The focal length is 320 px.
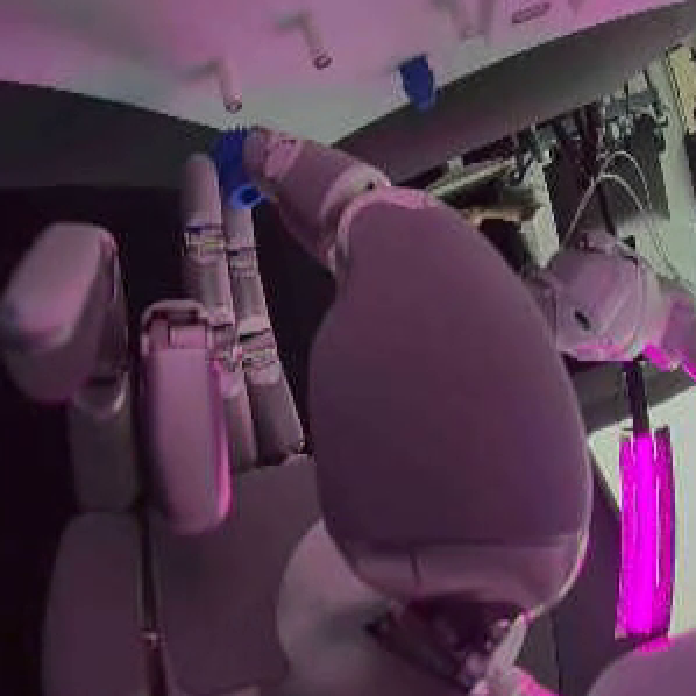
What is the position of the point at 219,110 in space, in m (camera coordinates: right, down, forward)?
(-0.067, -0.101, 0.137)

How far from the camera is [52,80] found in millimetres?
60

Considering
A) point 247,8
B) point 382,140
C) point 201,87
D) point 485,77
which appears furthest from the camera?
point 382,140

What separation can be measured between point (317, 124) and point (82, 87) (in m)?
0.165

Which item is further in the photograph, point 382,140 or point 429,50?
point 382,140

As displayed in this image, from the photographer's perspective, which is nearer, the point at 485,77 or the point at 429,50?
the point at 429,50

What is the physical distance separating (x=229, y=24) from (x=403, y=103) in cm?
17.3

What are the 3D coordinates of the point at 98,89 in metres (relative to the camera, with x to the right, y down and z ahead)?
(-0.096, -0.078, 0.078)

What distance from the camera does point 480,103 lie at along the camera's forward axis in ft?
0.906

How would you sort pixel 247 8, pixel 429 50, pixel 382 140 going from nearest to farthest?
pixel 247 8
pixel 429 50
pixel 382 140

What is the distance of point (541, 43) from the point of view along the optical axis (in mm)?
169

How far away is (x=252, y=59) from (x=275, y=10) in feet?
0.090

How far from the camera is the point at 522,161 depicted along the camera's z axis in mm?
1293

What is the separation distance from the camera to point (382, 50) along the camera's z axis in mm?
139

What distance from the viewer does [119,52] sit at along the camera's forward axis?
0.225 ft

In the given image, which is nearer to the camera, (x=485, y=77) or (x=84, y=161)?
(x=84, y=161)

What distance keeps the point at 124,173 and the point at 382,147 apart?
0.890ft

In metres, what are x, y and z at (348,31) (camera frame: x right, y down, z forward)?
(0.003, -0.117, 0.115)

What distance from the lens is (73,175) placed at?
124 millimetres

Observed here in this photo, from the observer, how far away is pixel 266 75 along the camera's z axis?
0.125 metres

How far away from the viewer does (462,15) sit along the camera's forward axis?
0.115 meters

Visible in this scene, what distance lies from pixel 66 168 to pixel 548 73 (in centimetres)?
41.5

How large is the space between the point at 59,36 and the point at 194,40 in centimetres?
5.1
